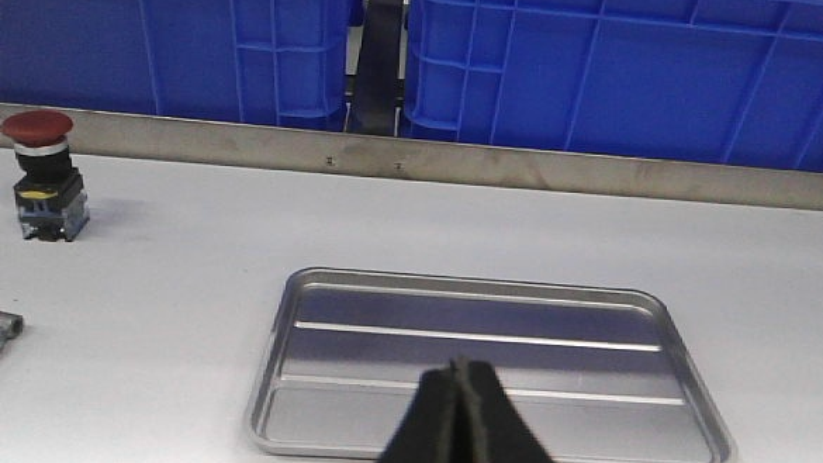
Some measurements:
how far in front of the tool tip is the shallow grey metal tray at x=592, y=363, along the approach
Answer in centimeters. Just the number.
24.8
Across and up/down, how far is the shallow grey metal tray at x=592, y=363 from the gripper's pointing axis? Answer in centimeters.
right by 7.9, then down by 14.1
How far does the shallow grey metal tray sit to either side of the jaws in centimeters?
right by 7.9
